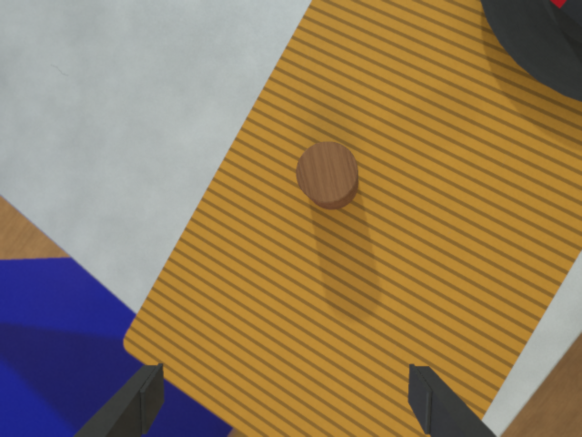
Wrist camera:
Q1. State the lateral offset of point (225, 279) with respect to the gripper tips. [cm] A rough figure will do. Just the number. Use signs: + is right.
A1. -5

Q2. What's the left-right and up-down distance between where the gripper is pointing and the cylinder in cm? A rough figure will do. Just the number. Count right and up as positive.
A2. +3, +6

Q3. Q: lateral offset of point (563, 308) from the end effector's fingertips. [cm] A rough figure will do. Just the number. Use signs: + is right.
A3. +18

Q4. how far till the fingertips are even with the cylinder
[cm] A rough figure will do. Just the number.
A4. 13

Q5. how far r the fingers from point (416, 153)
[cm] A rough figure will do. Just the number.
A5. 20

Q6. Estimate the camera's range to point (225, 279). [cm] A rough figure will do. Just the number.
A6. 30

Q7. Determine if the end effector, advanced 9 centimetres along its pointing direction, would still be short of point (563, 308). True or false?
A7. true

